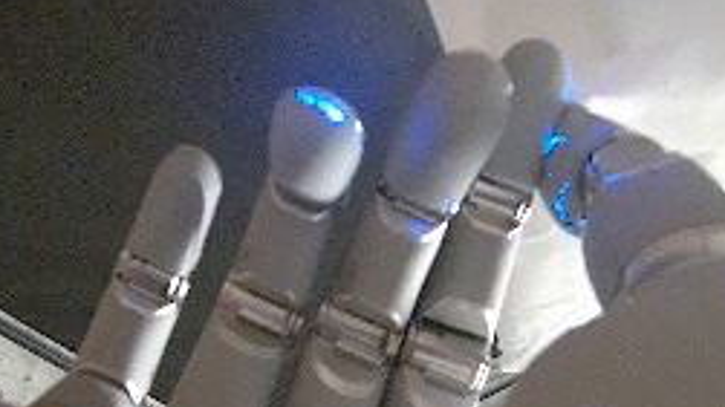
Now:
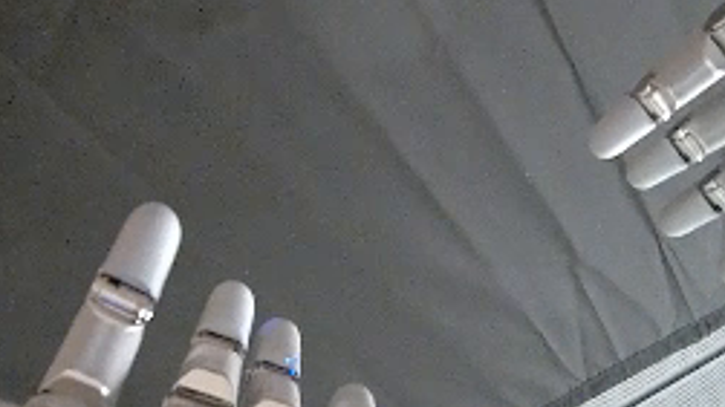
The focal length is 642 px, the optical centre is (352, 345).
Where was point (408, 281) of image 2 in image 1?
hidden
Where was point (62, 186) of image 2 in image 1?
[58, 53]
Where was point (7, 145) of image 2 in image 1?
out of view
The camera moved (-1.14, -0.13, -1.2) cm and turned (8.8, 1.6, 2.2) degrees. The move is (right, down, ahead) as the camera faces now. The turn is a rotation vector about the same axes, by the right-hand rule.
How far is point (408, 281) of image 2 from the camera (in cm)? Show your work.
In image 1: hidden, so can't triangulate
Depth ~ 70.4 cm
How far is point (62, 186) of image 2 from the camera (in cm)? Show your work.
In image 1: (58, 53)
Lens distortion: small, but non-square pixels can throw off triangulation
Depth ~ 59.5 cm
